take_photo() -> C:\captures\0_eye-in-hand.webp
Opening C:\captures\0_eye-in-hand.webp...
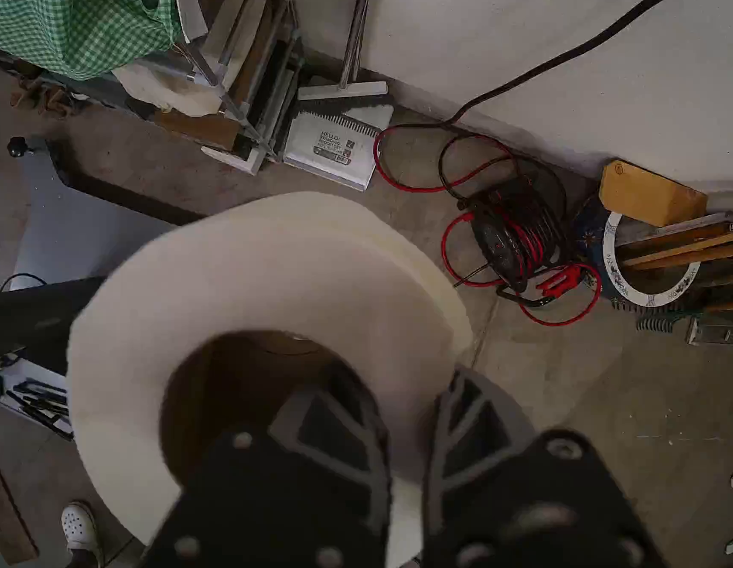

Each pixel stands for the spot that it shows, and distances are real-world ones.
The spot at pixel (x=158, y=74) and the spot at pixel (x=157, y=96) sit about four centimetres from each other.
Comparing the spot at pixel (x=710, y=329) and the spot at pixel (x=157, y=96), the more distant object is the spot at pixel (x=710, y=329).
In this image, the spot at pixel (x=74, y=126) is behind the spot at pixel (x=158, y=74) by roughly fifty-eight centimetres.
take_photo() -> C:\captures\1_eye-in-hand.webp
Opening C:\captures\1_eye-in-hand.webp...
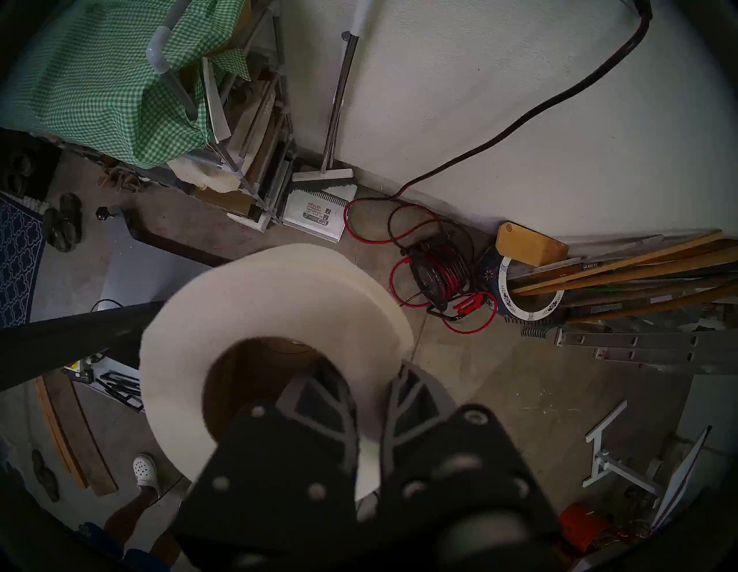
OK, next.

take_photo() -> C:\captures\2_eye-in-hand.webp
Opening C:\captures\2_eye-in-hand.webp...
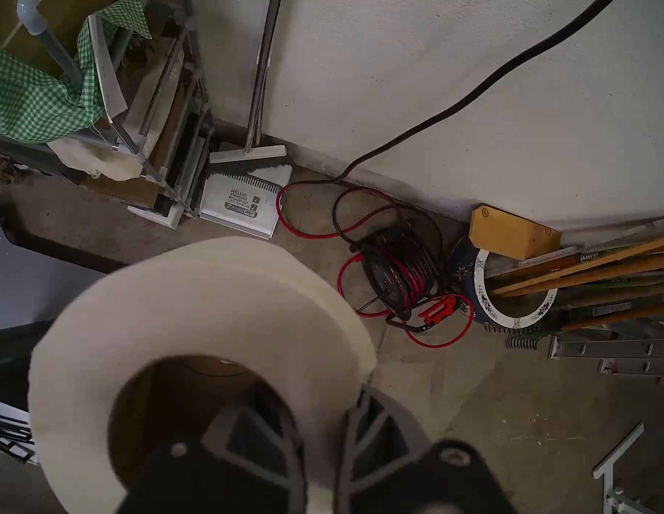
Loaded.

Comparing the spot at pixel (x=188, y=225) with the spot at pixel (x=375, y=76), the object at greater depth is the spot at pixel (x=188, y=225).
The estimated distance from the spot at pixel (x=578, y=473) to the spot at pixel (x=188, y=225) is two hundred twenty centimetres.
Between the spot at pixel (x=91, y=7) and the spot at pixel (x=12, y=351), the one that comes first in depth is the spot at pixel (x=91, y=7).
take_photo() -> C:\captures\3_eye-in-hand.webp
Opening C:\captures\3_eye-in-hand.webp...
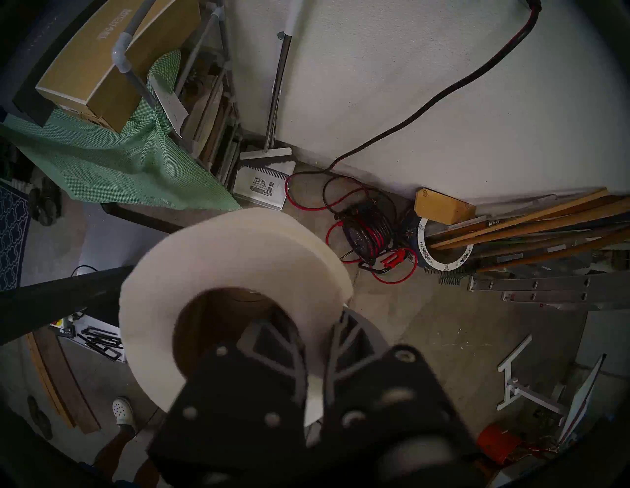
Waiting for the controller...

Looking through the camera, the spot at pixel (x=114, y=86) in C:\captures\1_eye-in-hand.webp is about twenty-three centimetres away.
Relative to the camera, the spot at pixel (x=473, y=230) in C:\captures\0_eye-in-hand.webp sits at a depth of one hundred twenty-six centimetres.
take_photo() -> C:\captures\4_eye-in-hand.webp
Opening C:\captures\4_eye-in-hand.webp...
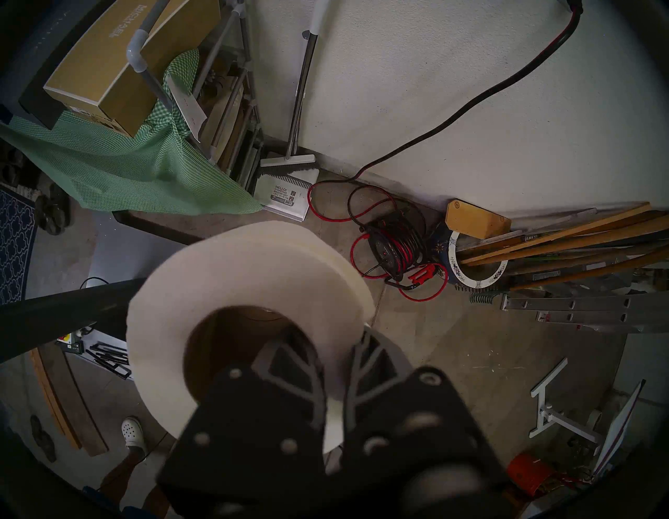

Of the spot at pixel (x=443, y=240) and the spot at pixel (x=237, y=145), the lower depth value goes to the spot at pixel (x=237, y=145).
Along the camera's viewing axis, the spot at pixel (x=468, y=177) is ninety-one centimetres out.
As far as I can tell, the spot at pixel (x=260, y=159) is one hundred thirteen centimetres from the camera.
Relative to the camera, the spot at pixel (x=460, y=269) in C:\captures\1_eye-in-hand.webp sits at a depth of one hundred fourteen centimetres.
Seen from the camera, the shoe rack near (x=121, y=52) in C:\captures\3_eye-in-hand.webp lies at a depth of twenty centimetres.
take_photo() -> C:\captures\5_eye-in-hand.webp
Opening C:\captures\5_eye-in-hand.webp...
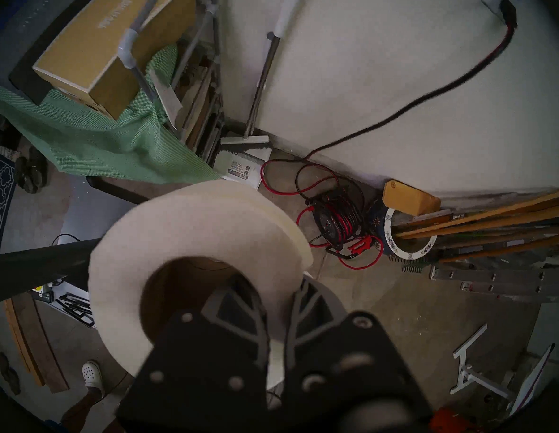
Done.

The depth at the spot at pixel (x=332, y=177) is one hundred forty centimetres.
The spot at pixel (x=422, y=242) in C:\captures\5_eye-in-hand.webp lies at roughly one hundred twenty-four centimetres from the camera.
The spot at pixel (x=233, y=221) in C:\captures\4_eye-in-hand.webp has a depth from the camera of one hundred twenty-two centimetres.
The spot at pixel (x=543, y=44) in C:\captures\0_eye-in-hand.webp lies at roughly sixty-seven centimetres from the camera.
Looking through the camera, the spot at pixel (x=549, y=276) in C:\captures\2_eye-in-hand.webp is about one hundred ten centimetres away.
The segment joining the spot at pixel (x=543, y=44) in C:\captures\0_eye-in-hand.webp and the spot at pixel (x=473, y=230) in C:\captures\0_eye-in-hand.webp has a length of sixty-five centimetres.
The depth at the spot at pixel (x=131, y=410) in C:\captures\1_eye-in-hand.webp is one hundred twelve centimetres.
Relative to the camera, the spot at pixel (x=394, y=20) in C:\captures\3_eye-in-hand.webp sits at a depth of thirty-eight centimetres.
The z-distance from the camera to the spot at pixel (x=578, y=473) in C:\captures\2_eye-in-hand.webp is one hundred fifty-nine centimetres.
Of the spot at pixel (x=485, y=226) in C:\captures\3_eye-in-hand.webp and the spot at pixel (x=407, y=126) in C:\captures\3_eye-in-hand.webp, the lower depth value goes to the spot at pixel (x=407, y=126) in C:\captures\3_eye-in-hand.webp.
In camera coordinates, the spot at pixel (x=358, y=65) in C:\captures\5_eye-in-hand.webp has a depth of fifty-two centimetres.
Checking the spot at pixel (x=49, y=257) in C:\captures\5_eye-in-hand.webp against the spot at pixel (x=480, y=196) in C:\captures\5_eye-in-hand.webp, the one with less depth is the spot at pixel (x=49, y=257) in C:\captures\5_eye-in-hand.webp.
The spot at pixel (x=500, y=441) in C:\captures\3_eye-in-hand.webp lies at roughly one hundred forty centimetres from the camera.
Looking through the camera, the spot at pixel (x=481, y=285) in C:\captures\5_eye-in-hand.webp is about one hundred eighteen centimetres away.
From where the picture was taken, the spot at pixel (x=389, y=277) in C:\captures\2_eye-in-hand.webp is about one hundred seventeen centimetres away.
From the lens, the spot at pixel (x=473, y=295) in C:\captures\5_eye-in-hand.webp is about one hundred sixty-seven centimetres away.
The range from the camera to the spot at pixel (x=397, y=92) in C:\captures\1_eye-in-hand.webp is sixty centimetres.
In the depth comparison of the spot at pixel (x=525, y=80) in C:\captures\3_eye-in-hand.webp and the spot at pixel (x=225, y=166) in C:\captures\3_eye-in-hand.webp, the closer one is the spot at pixel (x=525, y=80) in C:\captures\3_eye-in-hand.webp.
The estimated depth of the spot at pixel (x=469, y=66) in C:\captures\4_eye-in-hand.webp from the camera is forty-four centimetres.
